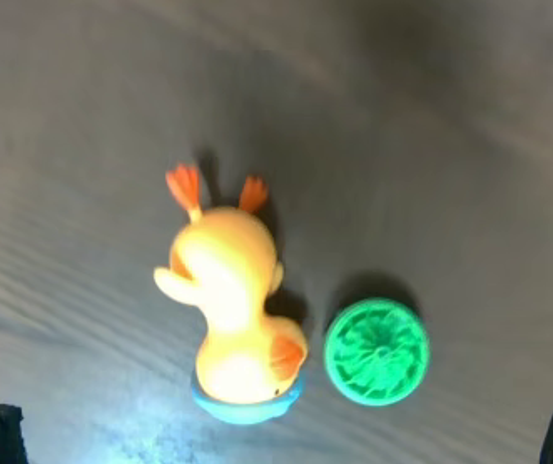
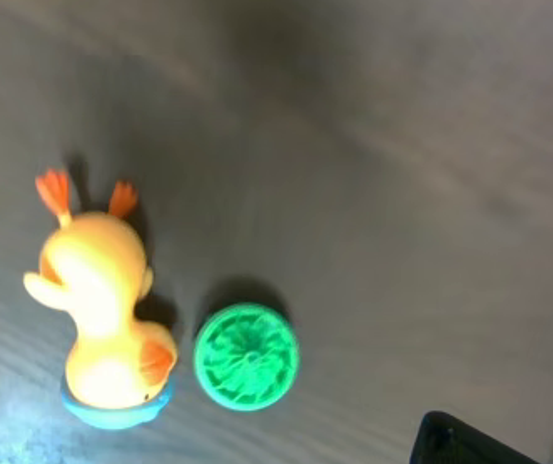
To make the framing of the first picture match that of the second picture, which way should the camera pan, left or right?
Right.
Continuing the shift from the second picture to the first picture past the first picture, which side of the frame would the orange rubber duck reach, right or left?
Right.
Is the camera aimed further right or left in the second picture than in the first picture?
Right.
